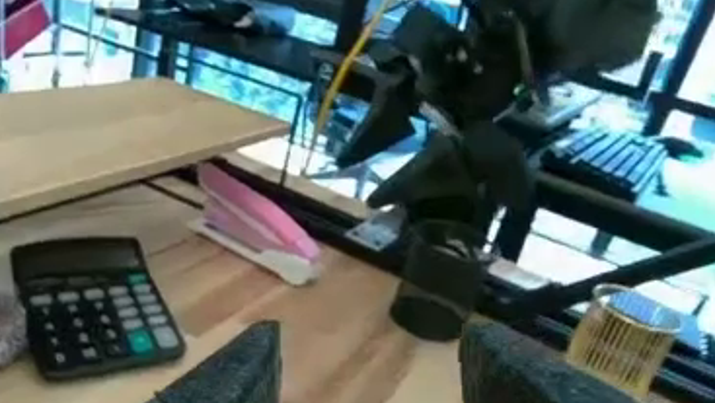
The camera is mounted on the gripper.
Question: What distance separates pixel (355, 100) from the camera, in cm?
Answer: 129.7 cm

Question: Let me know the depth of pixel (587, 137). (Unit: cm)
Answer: 132.4 cm

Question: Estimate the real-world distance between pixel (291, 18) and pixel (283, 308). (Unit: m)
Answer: 3.143 m

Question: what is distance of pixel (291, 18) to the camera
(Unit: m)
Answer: 3.573 m

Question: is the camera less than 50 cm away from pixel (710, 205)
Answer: no

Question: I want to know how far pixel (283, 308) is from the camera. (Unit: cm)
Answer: 65.6 cm

